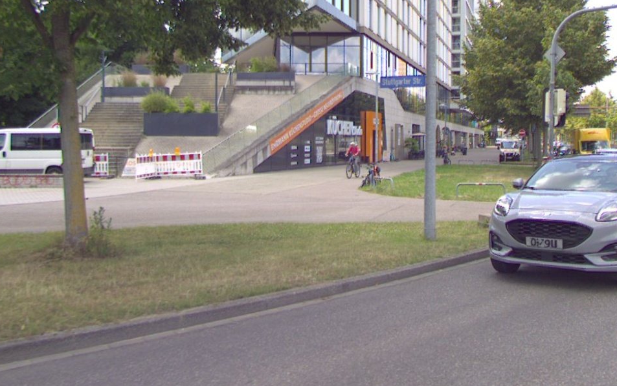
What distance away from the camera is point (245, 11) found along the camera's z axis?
35.4 ft

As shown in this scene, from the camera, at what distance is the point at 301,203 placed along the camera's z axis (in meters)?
17.8

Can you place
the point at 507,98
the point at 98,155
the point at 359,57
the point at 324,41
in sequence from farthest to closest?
the point at 324,41
the point at 359,57
the point at 507,98
the point at 98,155

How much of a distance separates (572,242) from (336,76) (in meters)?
39.9

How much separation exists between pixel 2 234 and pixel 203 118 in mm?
22853

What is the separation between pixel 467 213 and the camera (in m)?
16.0

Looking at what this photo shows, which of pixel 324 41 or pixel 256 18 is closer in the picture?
pixel 256 18

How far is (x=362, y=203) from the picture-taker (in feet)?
58.6

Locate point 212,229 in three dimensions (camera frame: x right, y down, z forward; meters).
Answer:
(-1.89, 0.68, 12.60)

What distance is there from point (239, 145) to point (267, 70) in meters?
12.3

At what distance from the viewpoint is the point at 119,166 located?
2960 centimetres

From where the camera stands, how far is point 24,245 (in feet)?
35.2

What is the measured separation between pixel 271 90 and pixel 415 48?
3486 centimetres

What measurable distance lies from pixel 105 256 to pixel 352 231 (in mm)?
4871

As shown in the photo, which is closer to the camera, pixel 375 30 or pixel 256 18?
pixel 256 18

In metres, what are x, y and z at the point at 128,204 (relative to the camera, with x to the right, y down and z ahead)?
(-4.75, 0.30, 17.00)

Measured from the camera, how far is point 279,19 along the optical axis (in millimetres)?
10856

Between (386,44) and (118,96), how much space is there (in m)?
26.9

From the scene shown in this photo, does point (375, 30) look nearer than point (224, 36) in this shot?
No

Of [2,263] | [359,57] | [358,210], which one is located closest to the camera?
[2,263]

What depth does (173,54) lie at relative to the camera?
12643mm

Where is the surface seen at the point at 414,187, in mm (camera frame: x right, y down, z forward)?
(3698, -196, 22454)

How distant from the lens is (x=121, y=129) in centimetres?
3413
